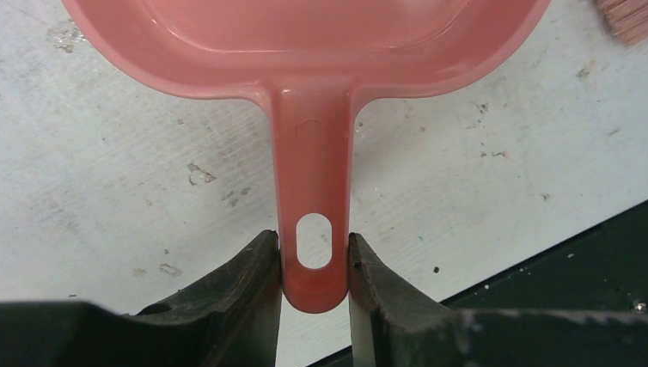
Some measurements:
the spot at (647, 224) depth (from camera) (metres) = 0.234
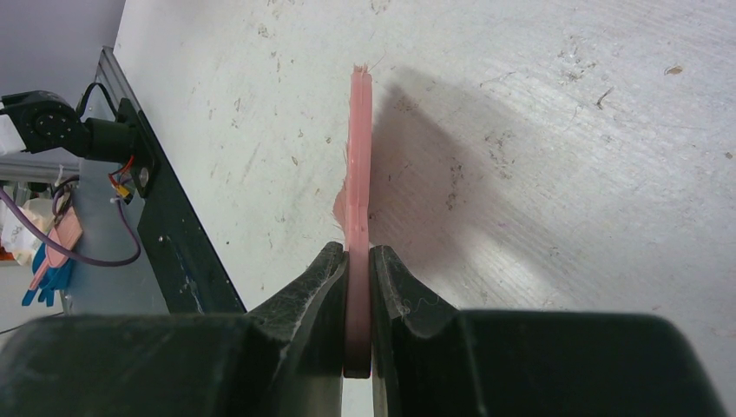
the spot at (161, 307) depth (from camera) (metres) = 0.508
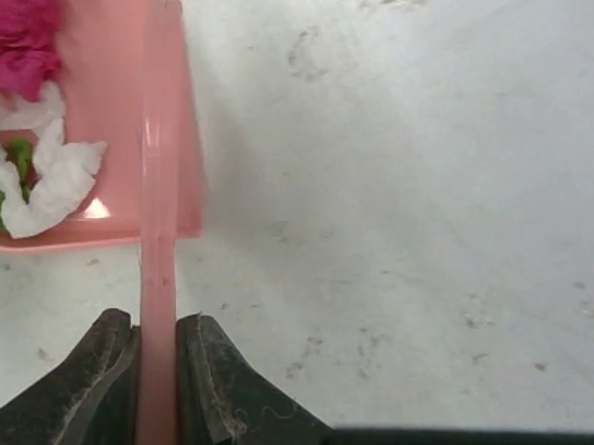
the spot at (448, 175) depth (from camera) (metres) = 0.336
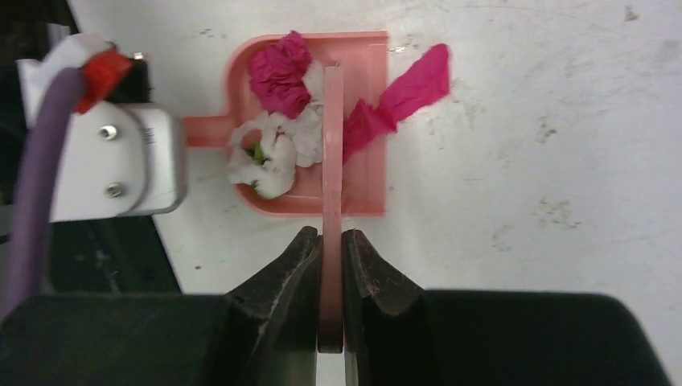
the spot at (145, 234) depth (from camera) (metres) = 0.335
